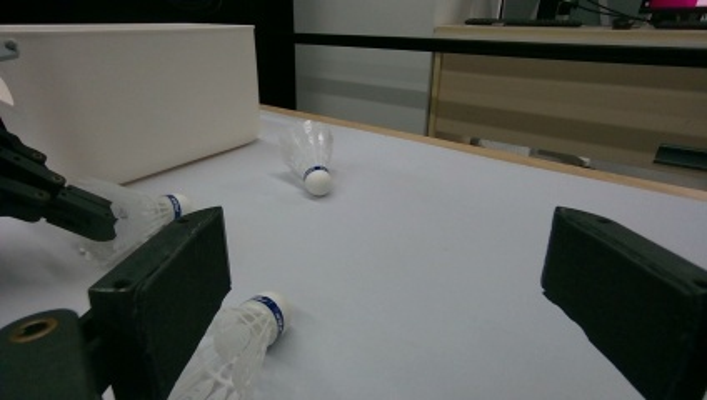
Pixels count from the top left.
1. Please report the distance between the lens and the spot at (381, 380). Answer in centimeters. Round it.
About 18 cm from the camera.
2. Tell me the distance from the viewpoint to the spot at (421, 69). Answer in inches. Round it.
Depth: 58 in.
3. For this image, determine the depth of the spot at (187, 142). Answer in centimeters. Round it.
41 cm from the camera.
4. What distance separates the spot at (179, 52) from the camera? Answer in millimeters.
It's about 371 mm away.
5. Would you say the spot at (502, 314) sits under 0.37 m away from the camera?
Yes.
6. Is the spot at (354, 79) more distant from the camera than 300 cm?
No.
